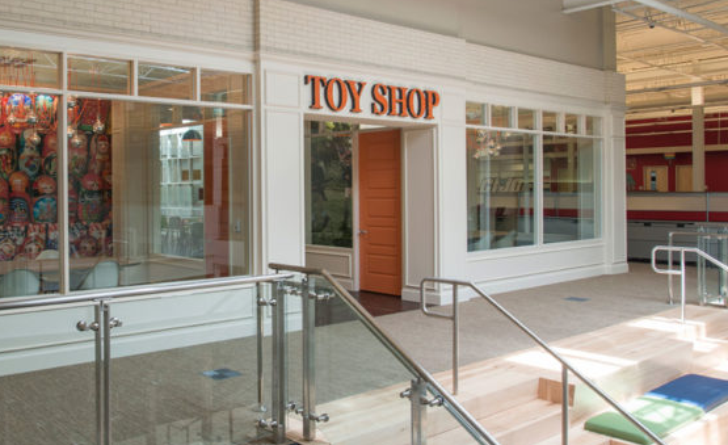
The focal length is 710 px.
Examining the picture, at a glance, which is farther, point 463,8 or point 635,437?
point 463,8

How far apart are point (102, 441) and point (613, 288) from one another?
9013 millimetres

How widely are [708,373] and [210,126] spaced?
586cm

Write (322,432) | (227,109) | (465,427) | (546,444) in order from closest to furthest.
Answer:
(465,427) < (322,432) < (546,444) < (227,109)

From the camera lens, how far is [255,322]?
4.22 m

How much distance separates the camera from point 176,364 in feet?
12.4

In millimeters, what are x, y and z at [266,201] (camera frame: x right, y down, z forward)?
(-1006, -218, 7322)

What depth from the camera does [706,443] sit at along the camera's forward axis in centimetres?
615

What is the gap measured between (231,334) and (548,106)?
28.1 feet

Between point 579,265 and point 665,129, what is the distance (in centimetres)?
1490

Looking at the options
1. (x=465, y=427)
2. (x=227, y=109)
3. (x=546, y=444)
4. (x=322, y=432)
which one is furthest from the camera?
(x=227, y=109)

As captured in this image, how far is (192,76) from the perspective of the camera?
22.7ft

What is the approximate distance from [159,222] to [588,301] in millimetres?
5918

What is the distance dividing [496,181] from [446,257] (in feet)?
5.73

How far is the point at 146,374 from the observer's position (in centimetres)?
366

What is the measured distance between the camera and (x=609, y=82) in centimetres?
1242

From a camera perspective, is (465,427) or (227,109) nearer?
(465,427)

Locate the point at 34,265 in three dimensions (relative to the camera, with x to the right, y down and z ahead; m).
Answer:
(-2.79, 0.37, 5.98)

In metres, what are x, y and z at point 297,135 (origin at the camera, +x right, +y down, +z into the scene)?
(-0.72, -0.93, 7.59)

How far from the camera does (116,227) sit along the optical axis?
6.42 metres

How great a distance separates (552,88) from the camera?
11.3 m

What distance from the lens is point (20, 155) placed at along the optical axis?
5.86 metres

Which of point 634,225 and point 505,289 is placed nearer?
point 505,289
